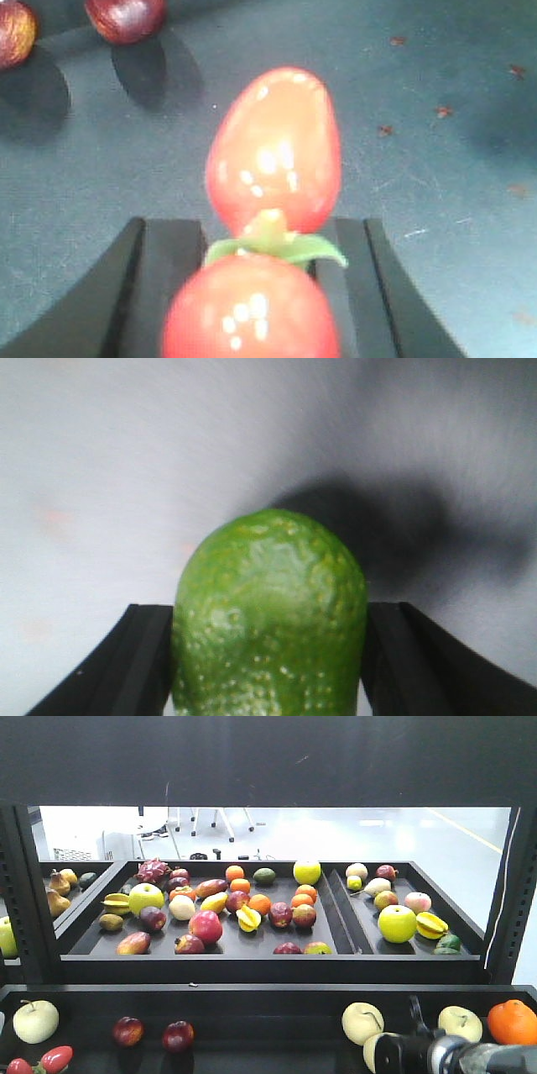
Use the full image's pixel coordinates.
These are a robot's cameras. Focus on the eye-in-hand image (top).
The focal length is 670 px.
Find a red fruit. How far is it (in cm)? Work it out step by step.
Position in the image: (249, 342)
Endpoints: (162, 352), (339, 352)
Size in pixels = 339 - 162 = 177 px
Real size: about 2.1 cm
Distance from the camera = focal length * real size / size in pixels = 670 * 2.1 / 177 = 7.9 cm
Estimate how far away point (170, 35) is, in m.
0.577
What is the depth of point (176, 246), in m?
0.108
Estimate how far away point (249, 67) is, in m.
0.552
